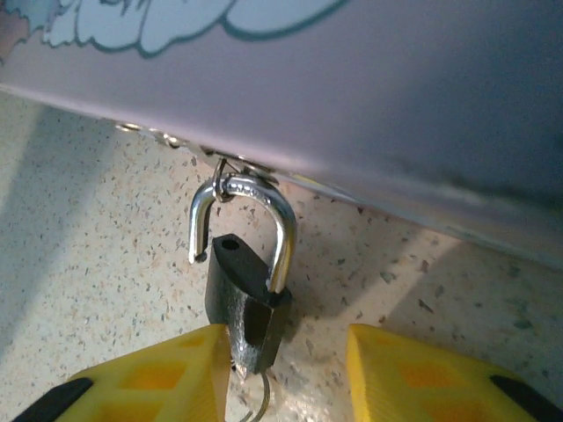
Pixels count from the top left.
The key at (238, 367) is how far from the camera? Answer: 10.9 cm
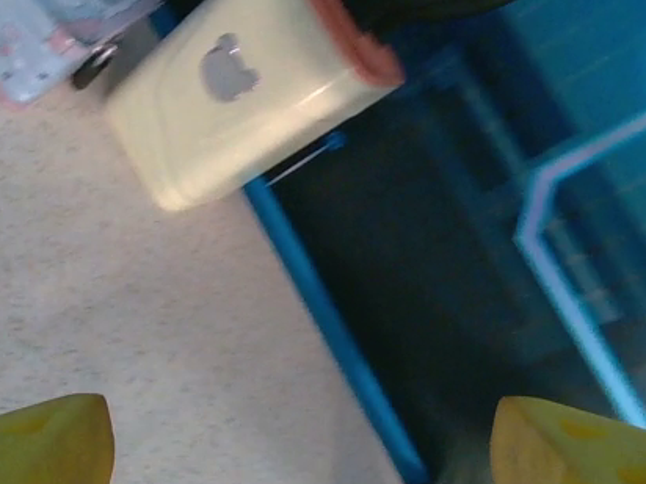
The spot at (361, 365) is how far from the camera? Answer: 65.4 cm
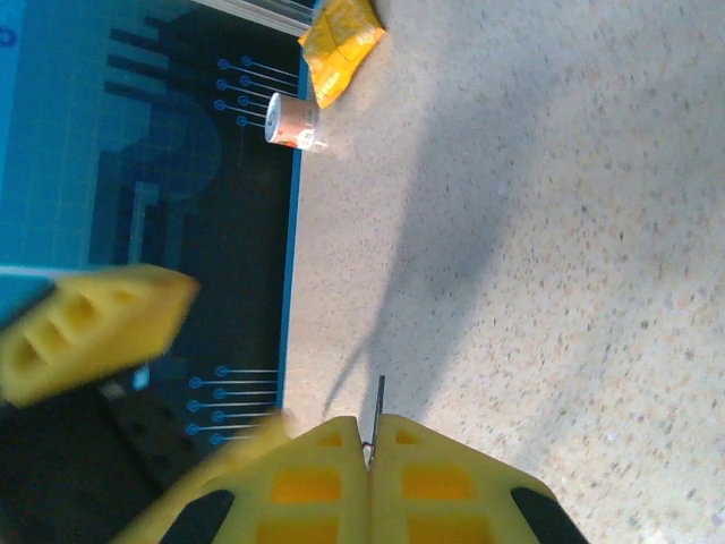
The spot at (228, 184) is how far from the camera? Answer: 75.6 cm
